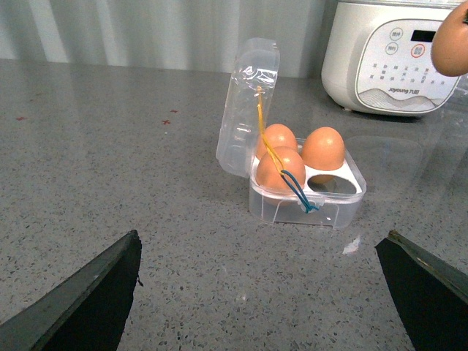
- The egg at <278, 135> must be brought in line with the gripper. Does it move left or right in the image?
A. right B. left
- B.
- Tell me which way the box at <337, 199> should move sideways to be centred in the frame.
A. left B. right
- A.
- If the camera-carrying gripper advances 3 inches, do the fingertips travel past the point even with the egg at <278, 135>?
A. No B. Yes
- A.
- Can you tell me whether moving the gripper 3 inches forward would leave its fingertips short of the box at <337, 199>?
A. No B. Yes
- B.
